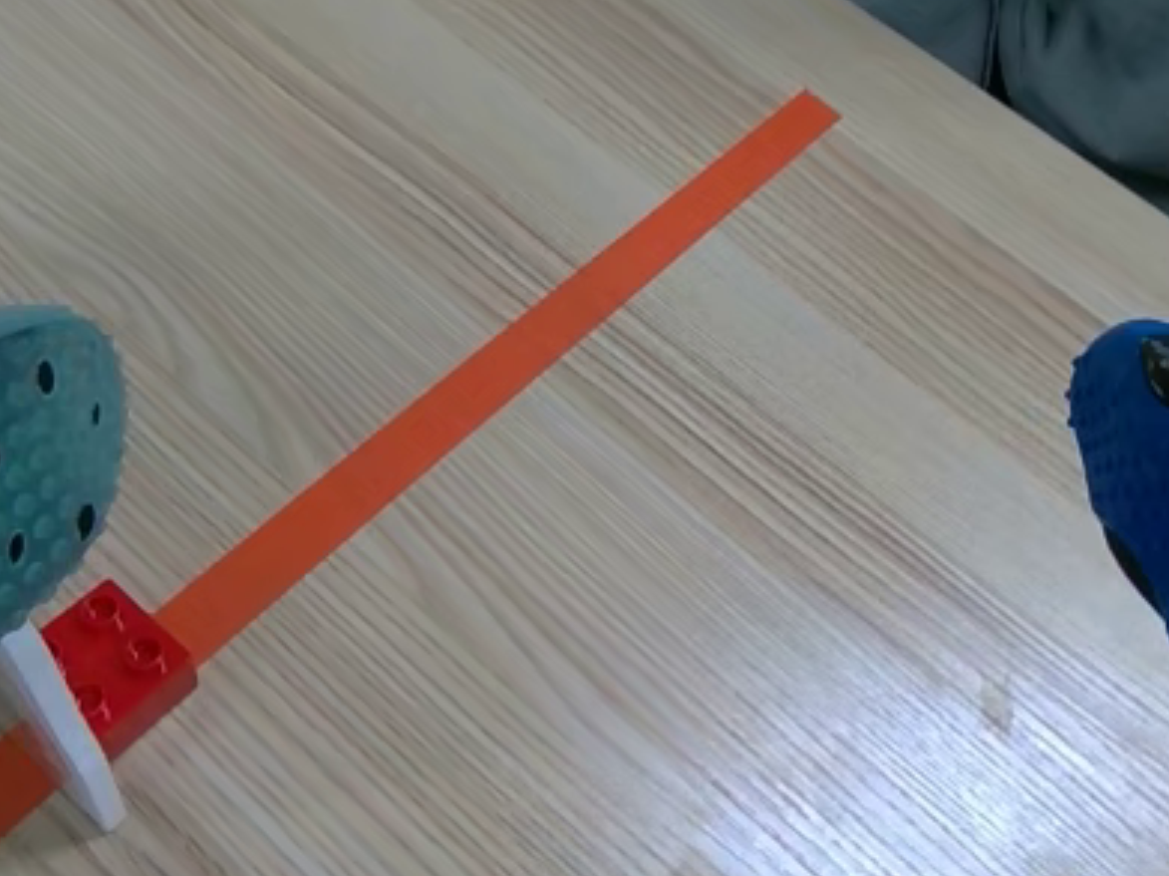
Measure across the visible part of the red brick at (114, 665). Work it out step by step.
True size ≈ 3.5 cm
Edge pixels: (66, 611), (159, 716)
Apparent size = √((159 − 66)² + (716 − 611)²) = 140 px
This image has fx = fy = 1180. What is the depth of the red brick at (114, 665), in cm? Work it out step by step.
Distance from the camera = focal length × true size / apparent size = 1180 × 3.5 / 140 = 29.5 cm
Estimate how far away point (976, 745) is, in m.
0.339
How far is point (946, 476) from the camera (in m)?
0.389
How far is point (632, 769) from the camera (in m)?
0.316
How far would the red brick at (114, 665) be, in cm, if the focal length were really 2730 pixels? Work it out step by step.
Distance from the camera = focal length × true size / apparent size = 2730 × 3.5 / 140 = 68.2 cm
